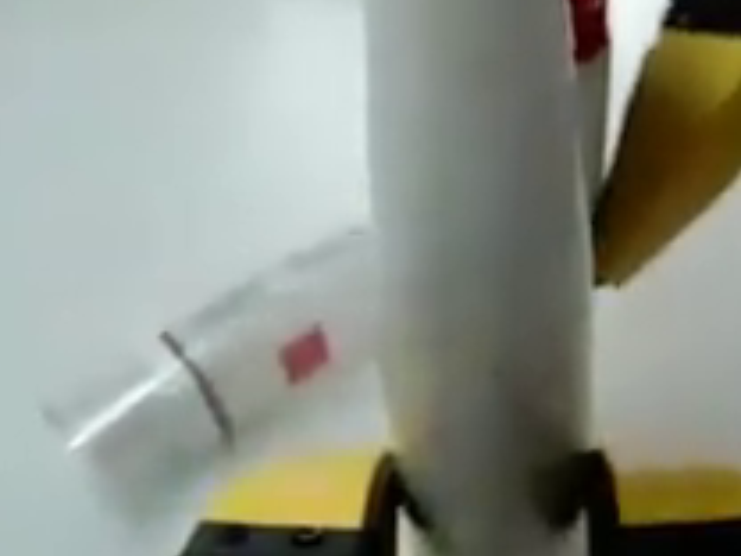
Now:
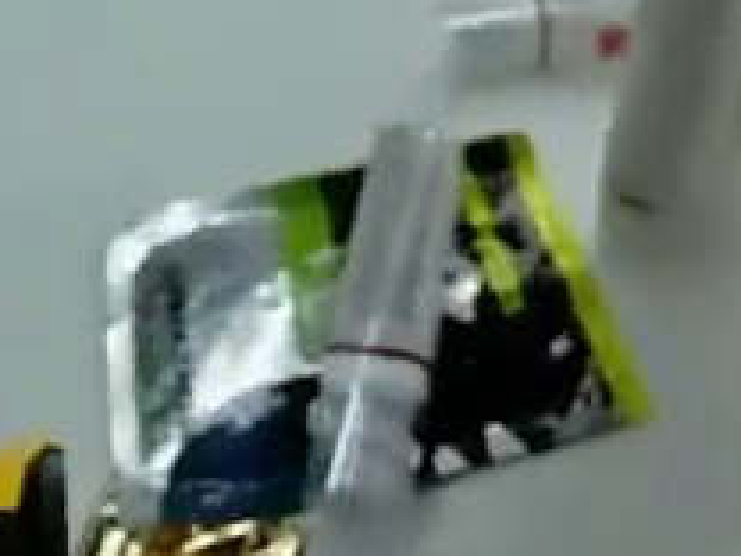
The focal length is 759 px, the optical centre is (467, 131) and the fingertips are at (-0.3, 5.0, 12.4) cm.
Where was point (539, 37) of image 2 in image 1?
[202, 398]
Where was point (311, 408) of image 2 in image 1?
out of view
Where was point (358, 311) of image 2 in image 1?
out of view
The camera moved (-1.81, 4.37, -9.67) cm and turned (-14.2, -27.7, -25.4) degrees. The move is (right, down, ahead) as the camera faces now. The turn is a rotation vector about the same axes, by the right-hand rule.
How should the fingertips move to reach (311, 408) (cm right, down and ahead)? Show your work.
Same point in image 1: out of view, so can't triangulate
Depth by eye ~ 20.6 cm
Right of the camera ~ -4.5 cm
Down from the camera ~ 8.0 cm
From the fingertips = (right, down, depth) - fingertips = (-4.5, 8.0, 20.6) - (-0.3, 5.0, 12.4) = (-4.2, 3.0, 8.2) cm
Would closing now pinch that exact spot? no
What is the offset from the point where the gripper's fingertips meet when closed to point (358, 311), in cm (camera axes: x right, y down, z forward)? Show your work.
Same point in image 1: out of view, so can't triangulate
Depth by eye ~ 19.9 cm
Right of the camera ~ -2.9 cm
Down from the camera ~ 4.9 cm
From the fingertips = (right, down, depth) - fingertips = (-2.9, 4.9, 19.9) - (-0.3, 5.0, 12.4) = (-2.6, -0.1, 7.5) cm
Would closing now pinch that exact spot? no
